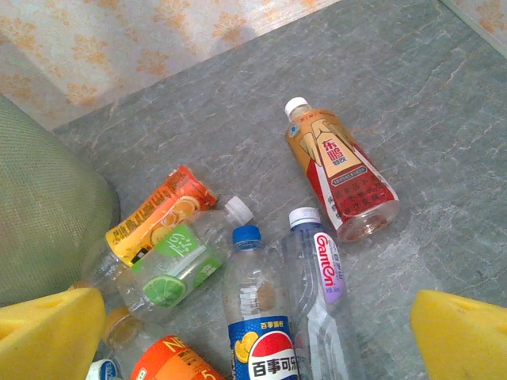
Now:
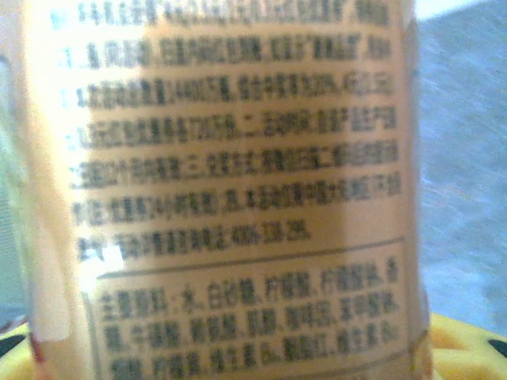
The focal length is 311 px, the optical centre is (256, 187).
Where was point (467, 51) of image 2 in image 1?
[351, 29]
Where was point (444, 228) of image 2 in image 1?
hidden
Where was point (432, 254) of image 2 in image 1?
hidden
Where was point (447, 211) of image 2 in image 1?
hidden
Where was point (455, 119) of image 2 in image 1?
[351, 78]
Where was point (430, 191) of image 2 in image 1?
hidden
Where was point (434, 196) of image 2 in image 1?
hidden
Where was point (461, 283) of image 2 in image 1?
hidden
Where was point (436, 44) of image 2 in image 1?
[327, 27]
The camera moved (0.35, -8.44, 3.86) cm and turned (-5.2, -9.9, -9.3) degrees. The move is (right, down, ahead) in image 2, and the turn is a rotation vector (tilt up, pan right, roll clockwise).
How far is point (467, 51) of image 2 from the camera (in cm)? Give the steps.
Same point in image 1: (351, 29)
Lens distortion: small
With the camera's turn undone = (351, 29) rotated by (5.2, 9.9, 9.3) degrees = (452, 2)
Disparity in y = 2 - 51 = -49 px
Pixels from centre = 2 - 187 = -185 px
Depth = (focal length * move down - pixels from centre * move ahead) / disparity = (311 * (-8.44) - (-185) * 3.86) / (-49) = (-2624.84 - (-714.1)) / (-49) = -1910.74 / (-49) = 39.0 cm
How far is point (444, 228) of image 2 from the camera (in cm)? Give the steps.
Same point in image 1: hidden, so can't triangulate
Depth ≈ 30.8 cm
